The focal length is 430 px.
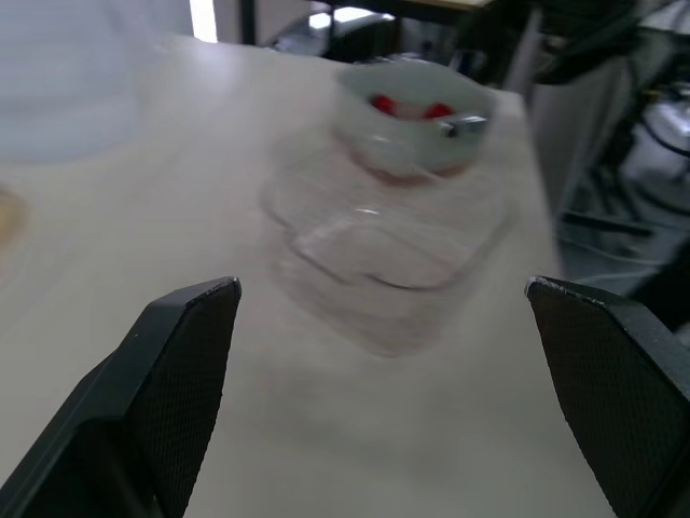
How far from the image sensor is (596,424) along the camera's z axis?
0.075 meters

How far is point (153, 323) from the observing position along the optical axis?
0.227 ft

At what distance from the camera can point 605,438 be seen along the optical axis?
72 millimetres

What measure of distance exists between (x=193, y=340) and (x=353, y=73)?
0.468 metres

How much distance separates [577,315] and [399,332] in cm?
22.6

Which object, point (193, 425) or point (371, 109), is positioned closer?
point (193, 425)

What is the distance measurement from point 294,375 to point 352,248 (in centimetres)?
13.3

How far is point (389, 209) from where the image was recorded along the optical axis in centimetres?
41.6

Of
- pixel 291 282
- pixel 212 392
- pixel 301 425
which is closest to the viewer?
pixel 212 392

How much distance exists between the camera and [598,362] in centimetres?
7.4

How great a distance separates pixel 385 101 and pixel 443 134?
11.3 centimetres

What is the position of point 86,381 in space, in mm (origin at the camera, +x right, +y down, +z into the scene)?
(-37, 18, 60)

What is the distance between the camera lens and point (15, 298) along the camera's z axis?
0.293 m

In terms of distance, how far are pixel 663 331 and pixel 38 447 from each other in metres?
0.093

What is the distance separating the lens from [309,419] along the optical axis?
0.250 meters

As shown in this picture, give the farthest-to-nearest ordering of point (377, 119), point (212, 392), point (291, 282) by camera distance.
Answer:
point (377, 119) > point (291, 282) > point (212, 392)

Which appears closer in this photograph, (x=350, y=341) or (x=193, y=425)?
(x=193, y=425)

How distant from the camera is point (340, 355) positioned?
0.285m

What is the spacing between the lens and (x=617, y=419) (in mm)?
69

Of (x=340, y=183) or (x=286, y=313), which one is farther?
(x=340, y=183)

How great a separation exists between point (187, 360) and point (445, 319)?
0.269 meters

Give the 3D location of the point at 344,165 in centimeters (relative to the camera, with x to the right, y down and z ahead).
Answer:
(-0.3, -10.1, 46.0)

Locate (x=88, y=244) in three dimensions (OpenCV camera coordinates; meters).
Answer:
(-0.208, -0.012, 0.339)
